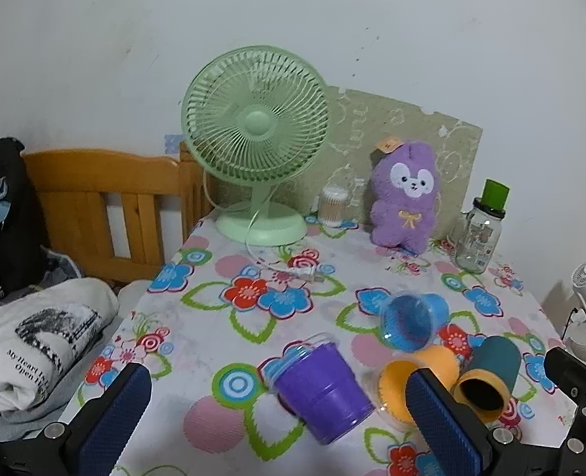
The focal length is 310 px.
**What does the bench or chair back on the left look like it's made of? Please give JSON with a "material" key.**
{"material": "wood"}

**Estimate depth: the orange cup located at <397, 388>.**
0.266 m

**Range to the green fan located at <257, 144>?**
0.413 m

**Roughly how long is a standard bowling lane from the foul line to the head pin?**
About 18 metres (60 feet)

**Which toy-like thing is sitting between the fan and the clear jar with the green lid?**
A fuzzy purple plush toy sits between the fan and the jar.

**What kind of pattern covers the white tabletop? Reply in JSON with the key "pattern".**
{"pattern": "colourful flowers and swirls"}

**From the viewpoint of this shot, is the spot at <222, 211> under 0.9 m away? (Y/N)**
Y

